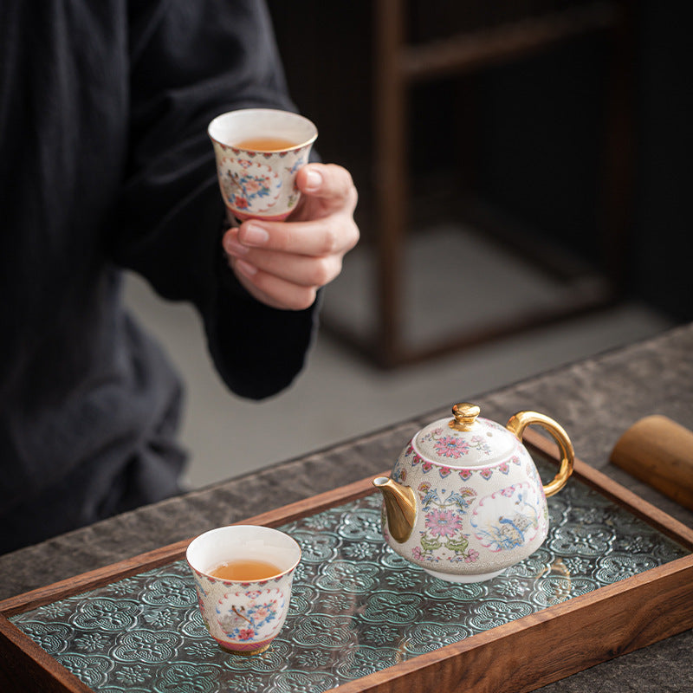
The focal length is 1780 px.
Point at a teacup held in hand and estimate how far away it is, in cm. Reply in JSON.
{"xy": [261, 160], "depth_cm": 110.0}
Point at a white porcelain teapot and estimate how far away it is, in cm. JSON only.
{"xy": [470, 495], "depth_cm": 102.8}
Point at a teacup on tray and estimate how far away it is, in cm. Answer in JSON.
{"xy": [243, 584], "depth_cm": 97.7}
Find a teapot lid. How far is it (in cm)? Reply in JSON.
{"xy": [464, 439], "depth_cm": 104.6}
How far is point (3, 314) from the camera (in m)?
1.294
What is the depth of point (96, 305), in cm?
135.1
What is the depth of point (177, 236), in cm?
128.2
